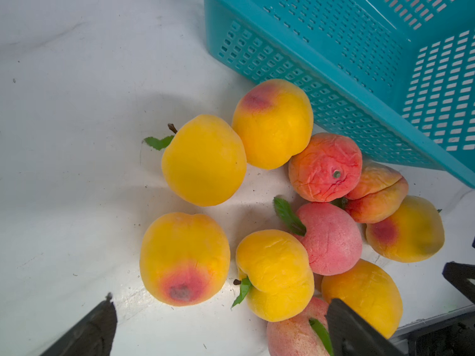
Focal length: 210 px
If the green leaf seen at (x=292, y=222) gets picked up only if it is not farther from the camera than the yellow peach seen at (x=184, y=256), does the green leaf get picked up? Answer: No.
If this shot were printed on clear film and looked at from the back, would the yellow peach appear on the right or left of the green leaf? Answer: Right.
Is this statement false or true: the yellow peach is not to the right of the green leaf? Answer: True.
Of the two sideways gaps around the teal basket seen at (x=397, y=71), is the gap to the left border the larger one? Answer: Yes.
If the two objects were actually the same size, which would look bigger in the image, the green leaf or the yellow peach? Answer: The yellow peach.
